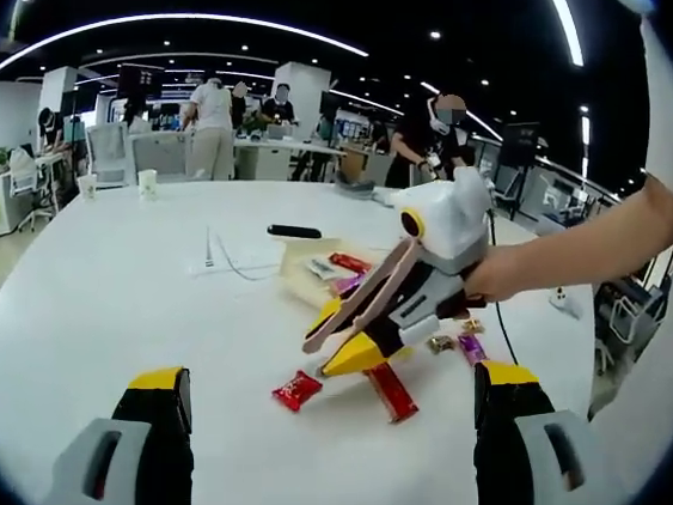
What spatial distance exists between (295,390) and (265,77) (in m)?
6.99

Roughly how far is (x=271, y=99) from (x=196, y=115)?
7.101ft

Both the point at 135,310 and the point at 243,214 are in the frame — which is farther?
the point at 243,214

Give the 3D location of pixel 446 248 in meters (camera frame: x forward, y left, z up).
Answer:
(0.183, -0.085, 0.003)

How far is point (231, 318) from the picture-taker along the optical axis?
0.975 feet

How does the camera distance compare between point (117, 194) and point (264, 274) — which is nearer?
point (264, 274)

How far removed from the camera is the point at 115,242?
0.36 m

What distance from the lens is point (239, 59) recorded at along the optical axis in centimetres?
447.2

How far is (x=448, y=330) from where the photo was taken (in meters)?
0.36

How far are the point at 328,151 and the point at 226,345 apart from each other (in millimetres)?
3364

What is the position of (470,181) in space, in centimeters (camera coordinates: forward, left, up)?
(16.9, -10.3, 5.4)

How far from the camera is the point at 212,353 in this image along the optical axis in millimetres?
241

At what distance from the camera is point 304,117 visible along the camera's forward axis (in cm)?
516.3

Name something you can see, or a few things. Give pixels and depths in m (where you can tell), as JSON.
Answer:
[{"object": "beige container", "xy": [301, 269], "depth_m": 0.421}, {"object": "long red bar", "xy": [389, 391], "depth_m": 0.234}, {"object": "small red candy", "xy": [297, 390], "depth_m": 0.220}, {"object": "white table", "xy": [92, 303]}]

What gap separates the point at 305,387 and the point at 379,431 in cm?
8.8

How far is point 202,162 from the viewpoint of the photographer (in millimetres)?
1940

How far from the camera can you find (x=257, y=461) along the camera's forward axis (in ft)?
0.49

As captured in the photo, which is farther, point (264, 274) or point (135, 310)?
point (264, 274)
